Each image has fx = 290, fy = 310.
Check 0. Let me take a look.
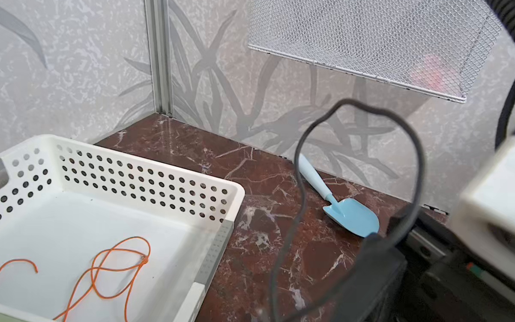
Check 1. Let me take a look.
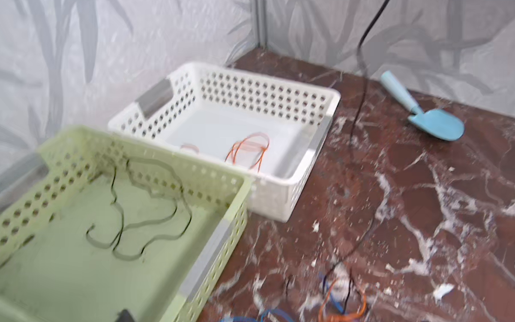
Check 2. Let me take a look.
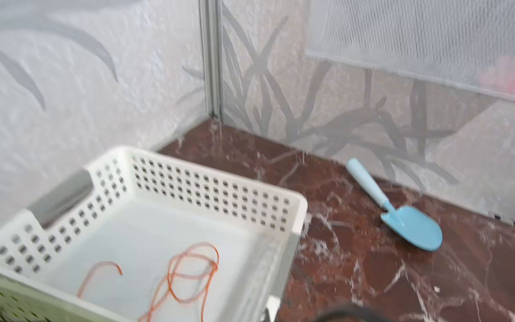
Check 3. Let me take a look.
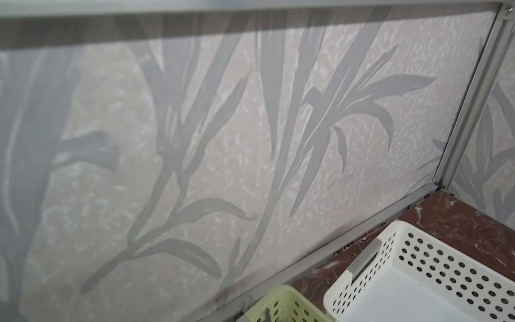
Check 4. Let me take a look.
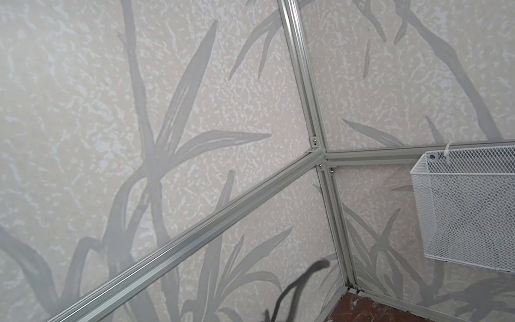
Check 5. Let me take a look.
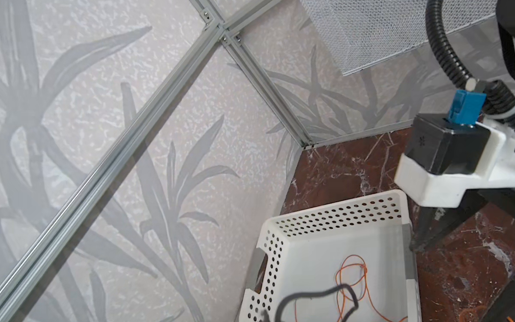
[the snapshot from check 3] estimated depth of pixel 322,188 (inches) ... 18.6
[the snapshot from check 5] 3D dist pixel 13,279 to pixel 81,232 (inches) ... 4.2
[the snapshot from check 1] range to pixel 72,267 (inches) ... 14.3
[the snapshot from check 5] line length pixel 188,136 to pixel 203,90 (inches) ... 4.5
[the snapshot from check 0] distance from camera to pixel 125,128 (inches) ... 24.3
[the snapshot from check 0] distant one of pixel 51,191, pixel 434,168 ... pixel 434,168
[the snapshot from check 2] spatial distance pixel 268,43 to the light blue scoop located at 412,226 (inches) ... 17.6
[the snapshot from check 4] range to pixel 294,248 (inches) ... 28.5
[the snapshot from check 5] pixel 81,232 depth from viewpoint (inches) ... 18.6
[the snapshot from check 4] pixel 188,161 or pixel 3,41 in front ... pixel 3,41
